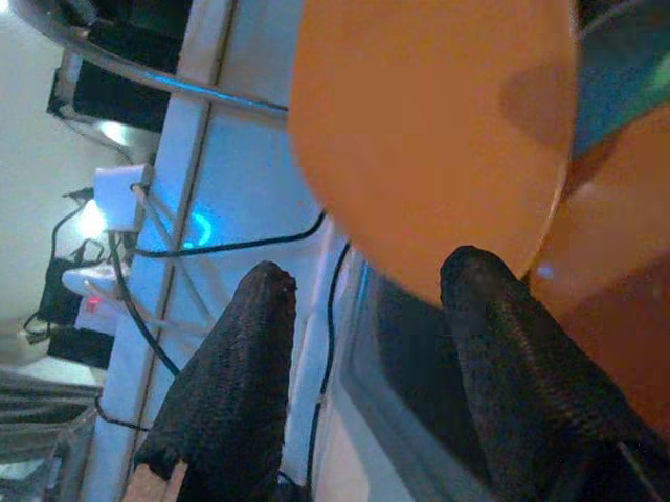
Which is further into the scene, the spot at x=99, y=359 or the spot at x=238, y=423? The spot at x=99, y=359
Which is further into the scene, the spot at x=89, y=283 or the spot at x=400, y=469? The spot at x=89, y=283
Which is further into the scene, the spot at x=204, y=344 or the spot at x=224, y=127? The spot at x=224, y=127
